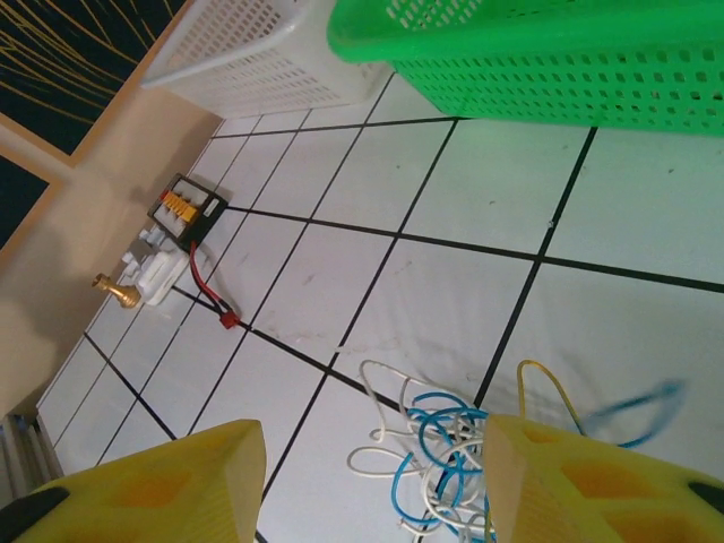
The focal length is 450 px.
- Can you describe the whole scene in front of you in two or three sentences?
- I see a white tiled surface with dark grout lines, with a green plastic basket and a white one at the top. A tangle of blue, white and yellow strands lies near my yellow gripper fingers. Further left are a small dark device with yellow parts and a red lead, and a white object with a brass-coloured piece beside it.
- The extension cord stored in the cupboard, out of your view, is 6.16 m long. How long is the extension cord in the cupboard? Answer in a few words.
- 6.16 m
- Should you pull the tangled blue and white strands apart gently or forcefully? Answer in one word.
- Gently
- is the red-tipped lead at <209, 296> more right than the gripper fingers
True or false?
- false
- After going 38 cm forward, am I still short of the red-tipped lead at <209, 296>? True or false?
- false
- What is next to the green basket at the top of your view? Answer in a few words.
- A white plastic basket
